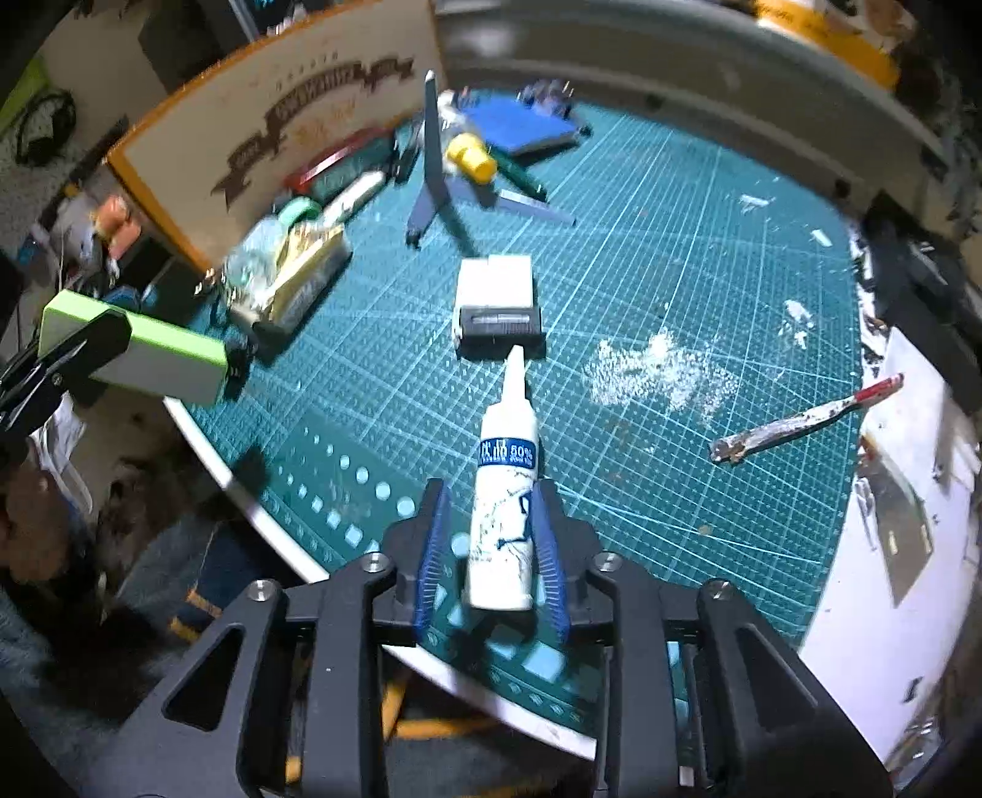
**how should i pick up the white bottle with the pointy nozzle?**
grip the body gently, don't squeeze

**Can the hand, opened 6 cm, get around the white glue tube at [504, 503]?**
Yes

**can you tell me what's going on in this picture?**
a two-fingered gripper is reaching around a white nozzle bottle on a messy workbench covered with a green cutting mat, with tools, white crumbs and assorted clutter around it.

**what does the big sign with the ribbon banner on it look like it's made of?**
probably wood or cardboard

